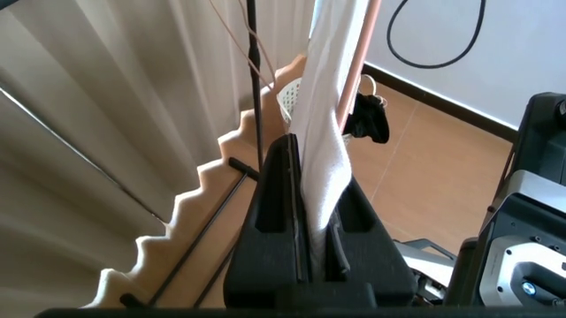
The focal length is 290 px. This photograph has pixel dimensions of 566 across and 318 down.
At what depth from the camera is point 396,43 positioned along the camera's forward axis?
1604mm

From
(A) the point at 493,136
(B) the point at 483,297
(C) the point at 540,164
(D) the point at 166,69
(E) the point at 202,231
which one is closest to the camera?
(B) the point at 483,297

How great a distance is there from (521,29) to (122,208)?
176.8 centimetres

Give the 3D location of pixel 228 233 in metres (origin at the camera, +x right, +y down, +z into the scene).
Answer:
(-0.241, 0.357, 1.362)

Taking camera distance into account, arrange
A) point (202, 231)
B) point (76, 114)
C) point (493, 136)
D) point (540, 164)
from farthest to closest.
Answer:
point (493, 136), point (202, 231), point (76, 114), point (540, 164)

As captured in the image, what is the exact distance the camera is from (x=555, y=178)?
1.611 ft

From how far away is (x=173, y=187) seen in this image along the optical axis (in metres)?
1.32

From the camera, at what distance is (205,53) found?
1.08 m

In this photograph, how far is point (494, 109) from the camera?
158.9 centimetres

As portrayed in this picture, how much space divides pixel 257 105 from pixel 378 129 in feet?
1.99

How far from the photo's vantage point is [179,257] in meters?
1.30

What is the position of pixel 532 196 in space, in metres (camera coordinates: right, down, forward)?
(0.418, 0.064, 0.472)

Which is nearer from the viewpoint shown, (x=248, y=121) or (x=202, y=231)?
(x=202, y=231)

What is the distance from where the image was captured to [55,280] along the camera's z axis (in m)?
0.91

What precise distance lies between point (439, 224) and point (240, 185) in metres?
1.00

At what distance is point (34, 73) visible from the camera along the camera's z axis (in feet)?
1.84

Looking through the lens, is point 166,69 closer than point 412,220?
Yes

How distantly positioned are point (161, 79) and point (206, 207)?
70.1 centimetres

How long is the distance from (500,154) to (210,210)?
161.4 centimetres

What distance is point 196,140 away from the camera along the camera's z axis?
1.32 metres

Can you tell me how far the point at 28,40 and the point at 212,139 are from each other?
0.90m

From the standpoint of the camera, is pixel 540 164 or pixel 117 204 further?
pixel 117 204

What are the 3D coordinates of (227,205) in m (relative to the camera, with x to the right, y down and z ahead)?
(-0.257, 0.234, 1.429)
